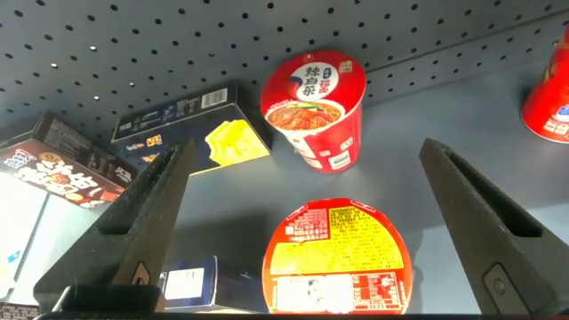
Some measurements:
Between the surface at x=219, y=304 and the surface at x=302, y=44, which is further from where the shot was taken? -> The surface at x=302, y=44 is deeper.
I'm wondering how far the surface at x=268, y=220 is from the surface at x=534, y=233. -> Around 27.9 cm, point to point.
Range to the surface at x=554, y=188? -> Somewhere near 26.3 cm.
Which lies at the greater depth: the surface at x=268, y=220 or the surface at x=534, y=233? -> The surface at x=268, y=220, by depth.
